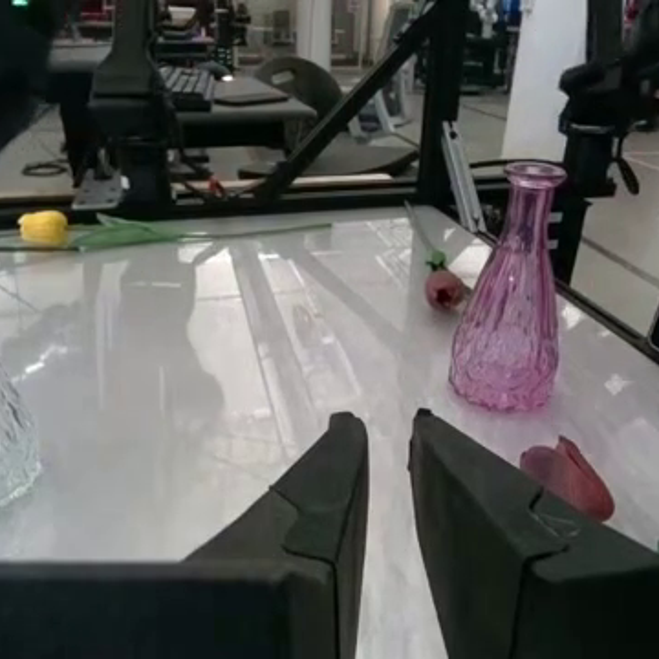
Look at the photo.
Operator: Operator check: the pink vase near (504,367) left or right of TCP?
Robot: right
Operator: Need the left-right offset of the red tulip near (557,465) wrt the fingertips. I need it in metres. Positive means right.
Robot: 0.094
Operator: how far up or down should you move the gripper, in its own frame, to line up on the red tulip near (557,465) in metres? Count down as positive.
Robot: 0.099
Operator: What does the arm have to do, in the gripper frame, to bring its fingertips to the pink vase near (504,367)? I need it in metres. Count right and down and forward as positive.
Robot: (0.093, 0.088, 0.243)
